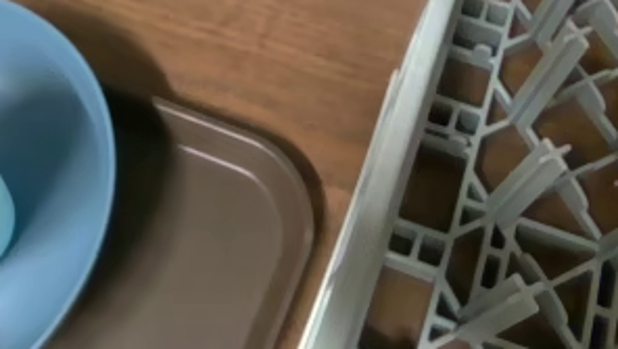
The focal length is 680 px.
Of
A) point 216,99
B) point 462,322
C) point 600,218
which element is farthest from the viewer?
point 216,99

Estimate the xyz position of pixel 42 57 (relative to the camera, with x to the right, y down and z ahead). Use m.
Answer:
(-0.125, -0.055, 0.312)

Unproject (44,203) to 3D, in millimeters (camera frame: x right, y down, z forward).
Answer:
(-123, 13, 317)

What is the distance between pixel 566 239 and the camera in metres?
0.31

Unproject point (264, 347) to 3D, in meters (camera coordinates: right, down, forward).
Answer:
(-0.019, 0.072, 0.295)

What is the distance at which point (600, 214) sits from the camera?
32.1cm

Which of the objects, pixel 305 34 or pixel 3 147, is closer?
pixel 3 147

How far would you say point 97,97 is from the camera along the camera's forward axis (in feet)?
0.96

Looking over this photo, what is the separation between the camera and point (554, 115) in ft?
1.12

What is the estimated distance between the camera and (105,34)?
0.36 meters

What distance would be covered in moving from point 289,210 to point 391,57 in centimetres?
10.2

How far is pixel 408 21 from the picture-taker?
366mm

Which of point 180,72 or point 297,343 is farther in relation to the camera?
point 180,72

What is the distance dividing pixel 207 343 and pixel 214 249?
0.134 feet

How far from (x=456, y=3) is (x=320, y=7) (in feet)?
0.41

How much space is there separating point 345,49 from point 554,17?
0.349 ft

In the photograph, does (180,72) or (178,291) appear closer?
(178,291)

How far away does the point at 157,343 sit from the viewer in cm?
30.2

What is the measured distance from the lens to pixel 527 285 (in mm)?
303

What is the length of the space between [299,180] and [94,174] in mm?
94

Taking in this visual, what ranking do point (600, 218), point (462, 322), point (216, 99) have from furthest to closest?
1. point (216, 99)
2. point (600, 218)
3. point (462, 322)

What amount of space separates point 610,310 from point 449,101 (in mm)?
115

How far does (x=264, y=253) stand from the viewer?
1.038ft
